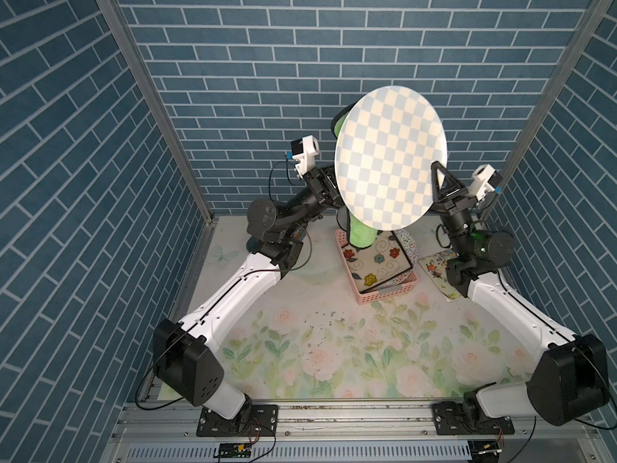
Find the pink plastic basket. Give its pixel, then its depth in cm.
(400, 284), 94.1 cm
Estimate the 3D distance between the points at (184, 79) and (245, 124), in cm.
20.4
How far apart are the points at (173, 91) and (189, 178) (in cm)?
30.6
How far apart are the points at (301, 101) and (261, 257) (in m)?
0.59
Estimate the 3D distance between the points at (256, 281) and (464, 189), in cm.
43.3
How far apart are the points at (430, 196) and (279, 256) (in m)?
0.33
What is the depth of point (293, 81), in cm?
84.7
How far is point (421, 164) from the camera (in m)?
0.57
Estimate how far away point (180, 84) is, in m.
0.86
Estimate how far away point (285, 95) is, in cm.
88.5
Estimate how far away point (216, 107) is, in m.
0.92
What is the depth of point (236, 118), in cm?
93.7
